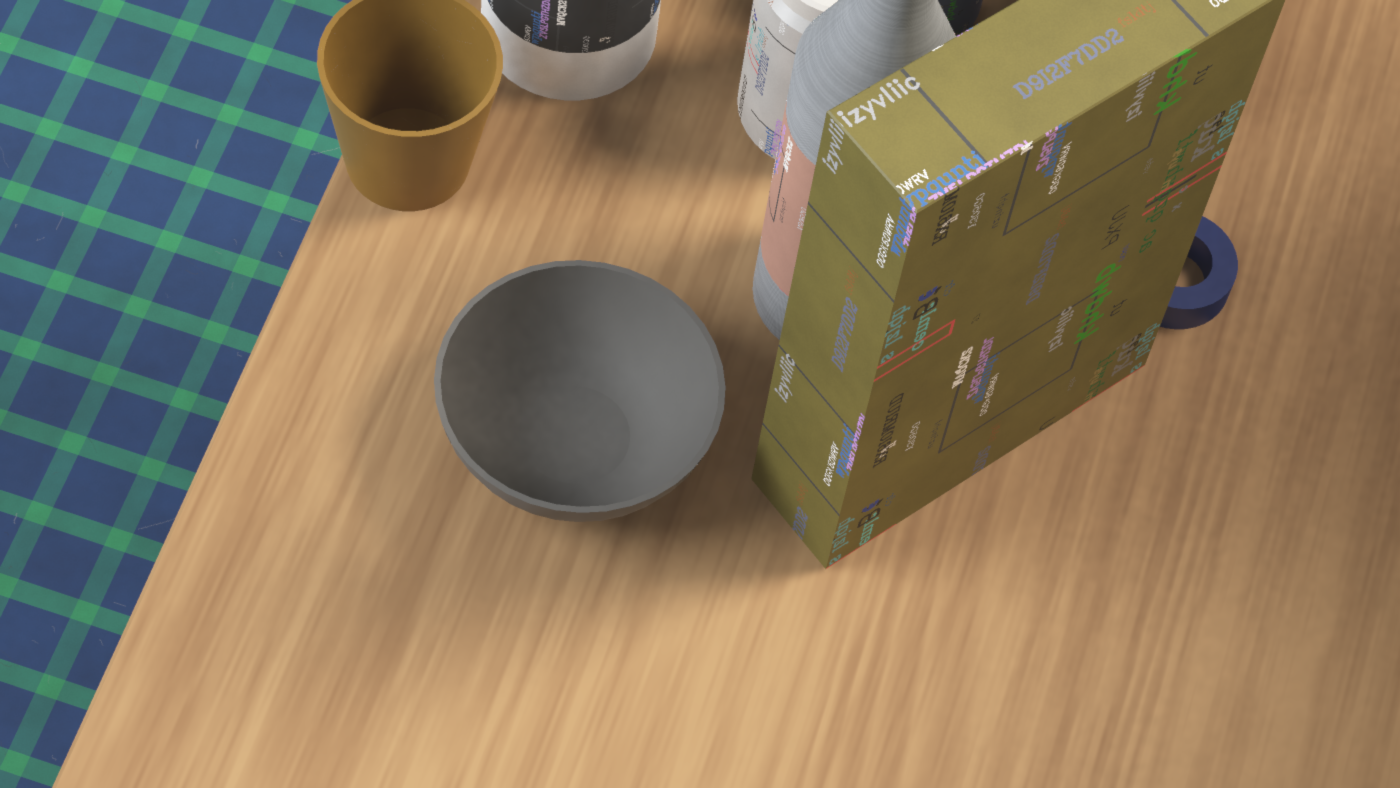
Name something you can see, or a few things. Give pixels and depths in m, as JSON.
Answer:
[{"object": "bowl", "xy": [579, 389], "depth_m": 1.647}]

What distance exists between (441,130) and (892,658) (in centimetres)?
31.8

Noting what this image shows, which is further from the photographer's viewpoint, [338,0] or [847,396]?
[338,0]

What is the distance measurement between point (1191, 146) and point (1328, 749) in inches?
11.56

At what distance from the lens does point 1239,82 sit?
1470mm

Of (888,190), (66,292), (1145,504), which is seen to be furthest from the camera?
(66,292)

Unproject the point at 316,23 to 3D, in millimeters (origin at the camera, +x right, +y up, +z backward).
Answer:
(-277, 267, -2539)

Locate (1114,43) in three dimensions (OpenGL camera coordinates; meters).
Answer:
(0.165, 0.140, -1.403)

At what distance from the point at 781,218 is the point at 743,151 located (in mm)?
132

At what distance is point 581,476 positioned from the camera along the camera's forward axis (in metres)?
1.624

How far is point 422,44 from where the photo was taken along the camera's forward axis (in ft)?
5.523

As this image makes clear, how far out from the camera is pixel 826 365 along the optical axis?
4.915 feet

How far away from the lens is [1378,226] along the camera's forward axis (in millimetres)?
1737

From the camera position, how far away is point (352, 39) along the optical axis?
5.456 feet

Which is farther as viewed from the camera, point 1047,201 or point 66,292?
point 66,292

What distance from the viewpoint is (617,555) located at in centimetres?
161.0

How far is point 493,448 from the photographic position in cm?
162.2

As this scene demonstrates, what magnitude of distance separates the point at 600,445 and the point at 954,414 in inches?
6.87
